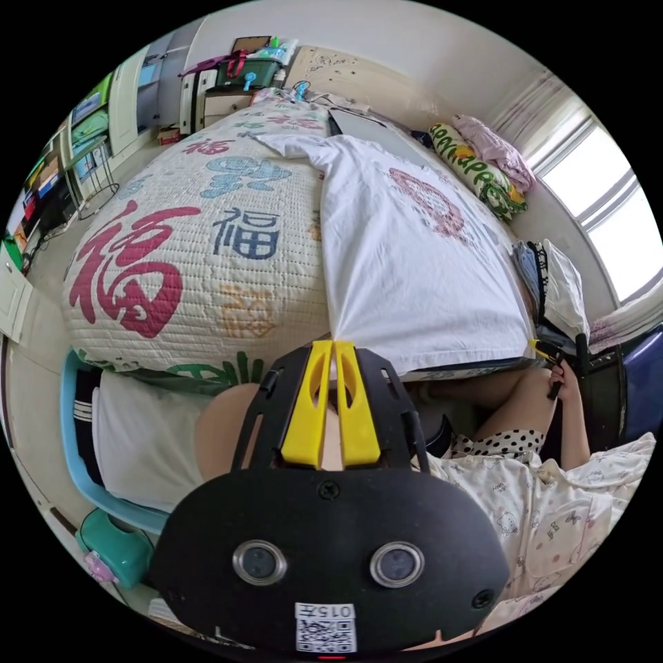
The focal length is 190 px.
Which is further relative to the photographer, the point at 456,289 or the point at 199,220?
the point at 456,289

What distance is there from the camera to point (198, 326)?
0.804ft

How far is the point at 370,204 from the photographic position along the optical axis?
1.214 ft

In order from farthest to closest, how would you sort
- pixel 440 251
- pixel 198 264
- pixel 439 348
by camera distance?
pixel 440 251
pixel 439 348
pixel 198 264

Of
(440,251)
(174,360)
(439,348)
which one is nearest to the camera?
(174,360)

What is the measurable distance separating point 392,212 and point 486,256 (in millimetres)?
423

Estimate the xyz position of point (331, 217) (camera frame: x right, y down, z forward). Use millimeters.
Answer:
(-2, -229, 327)

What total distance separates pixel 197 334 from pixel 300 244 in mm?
213

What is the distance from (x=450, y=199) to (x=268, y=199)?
0.767 meters

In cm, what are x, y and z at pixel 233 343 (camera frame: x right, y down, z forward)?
(-16.1, 0.9, 29.2)

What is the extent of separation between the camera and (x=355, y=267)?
287 mm

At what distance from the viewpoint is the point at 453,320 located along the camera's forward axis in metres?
0.355

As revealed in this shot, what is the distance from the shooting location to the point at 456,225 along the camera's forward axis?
0.515m

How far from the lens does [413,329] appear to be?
1.025ft

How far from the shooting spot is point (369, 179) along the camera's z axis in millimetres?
430

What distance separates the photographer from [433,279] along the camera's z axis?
35.3cm

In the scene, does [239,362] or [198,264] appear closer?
[198,264]

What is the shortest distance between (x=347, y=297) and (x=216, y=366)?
26.0 cm

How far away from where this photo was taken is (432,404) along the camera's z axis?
1027 millimetres

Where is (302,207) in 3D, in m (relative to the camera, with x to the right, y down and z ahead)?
(-0.060, -0.261, 0.336)

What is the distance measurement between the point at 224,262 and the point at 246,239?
2.09 inches

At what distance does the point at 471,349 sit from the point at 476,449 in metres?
0.416

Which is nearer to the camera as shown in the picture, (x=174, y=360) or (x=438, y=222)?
(x=174, y=360)
